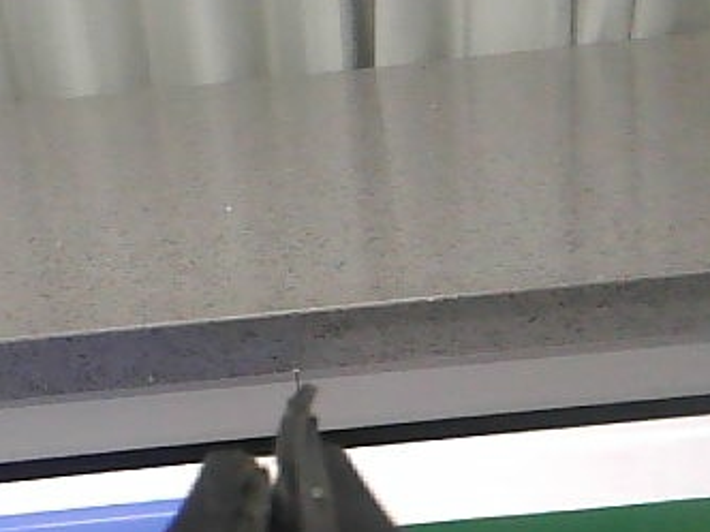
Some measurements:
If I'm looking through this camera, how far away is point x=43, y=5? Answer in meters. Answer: 1.149
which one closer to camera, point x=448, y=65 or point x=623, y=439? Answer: point x=623, y=439
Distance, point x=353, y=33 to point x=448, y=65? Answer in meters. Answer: 0.112
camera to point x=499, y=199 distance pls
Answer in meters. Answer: 0.759
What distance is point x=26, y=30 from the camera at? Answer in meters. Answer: 1.176
